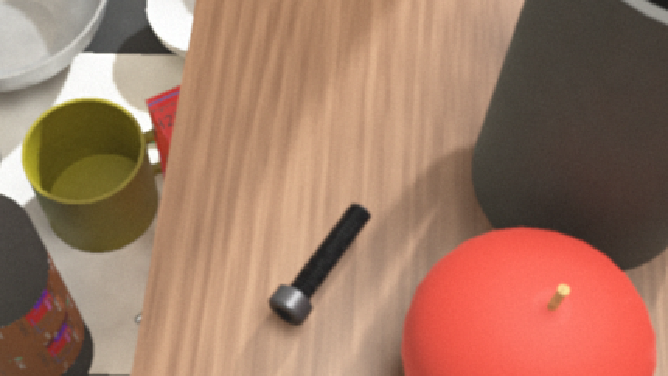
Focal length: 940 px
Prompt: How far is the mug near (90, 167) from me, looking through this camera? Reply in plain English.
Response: That's 760 millimetres.

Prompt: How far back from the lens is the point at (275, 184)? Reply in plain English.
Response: Around 303 millimetres.

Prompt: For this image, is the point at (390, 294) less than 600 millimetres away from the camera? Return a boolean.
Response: True

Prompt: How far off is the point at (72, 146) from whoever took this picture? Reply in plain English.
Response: It's roughly 742 millimetres from the lens.

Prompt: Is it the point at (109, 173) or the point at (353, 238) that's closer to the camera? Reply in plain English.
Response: It's the point at (353, 238).

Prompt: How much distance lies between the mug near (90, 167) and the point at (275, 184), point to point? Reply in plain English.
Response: Roughly 491 millimetres.

